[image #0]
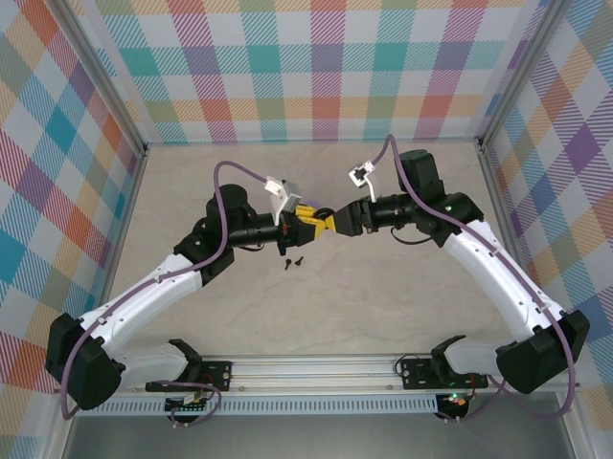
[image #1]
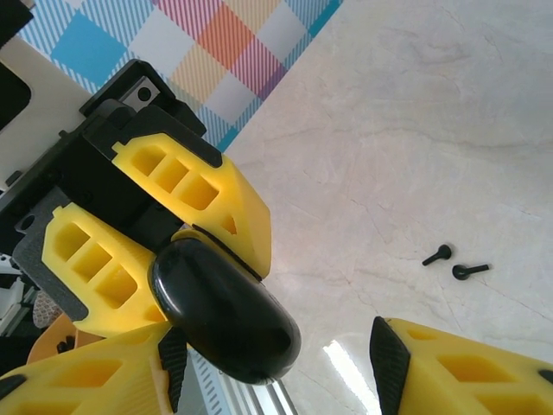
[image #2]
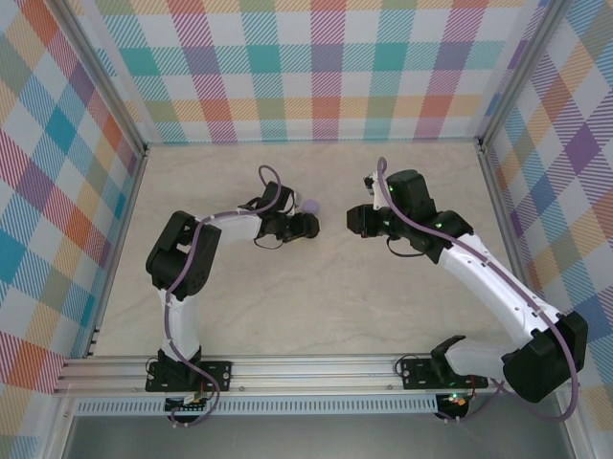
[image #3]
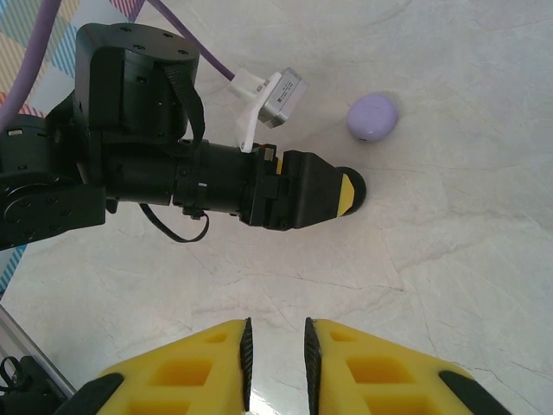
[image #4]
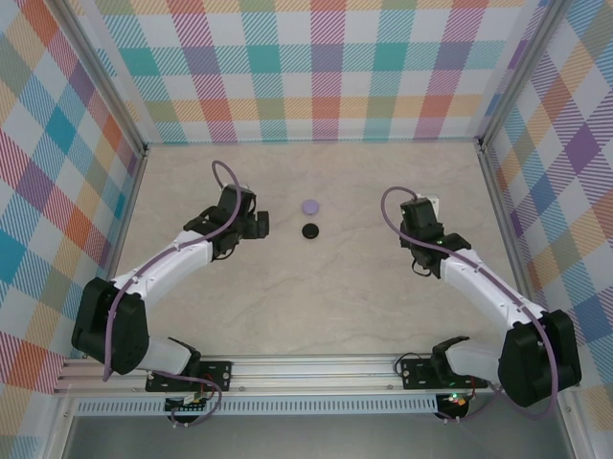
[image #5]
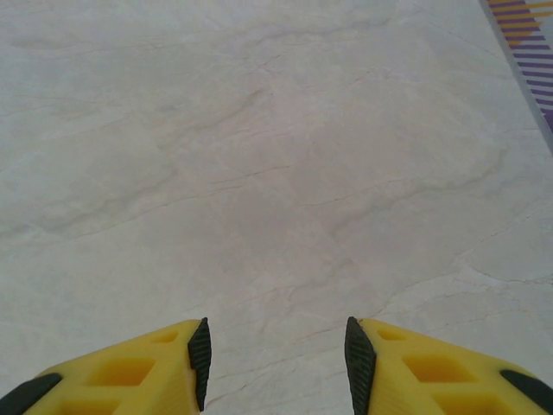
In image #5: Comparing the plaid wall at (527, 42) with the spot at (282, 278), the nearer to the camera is the spot at (282, 278).
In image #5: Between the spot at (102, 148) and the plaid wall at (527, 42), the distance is 17.7 inches.
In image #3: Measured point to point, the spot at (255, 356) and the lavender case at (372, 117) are 10.5 inches apart.
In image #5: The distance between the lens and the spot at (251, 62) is 11.1 inches.
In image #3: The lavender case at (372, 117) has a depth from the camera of 13.3 inches.
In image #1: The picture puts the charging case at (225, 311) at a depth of 3.1 inches.
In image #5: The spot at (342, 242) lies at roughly 9.5 inches from the camera.
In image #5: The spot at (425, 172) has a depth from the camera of 10.6 inches.
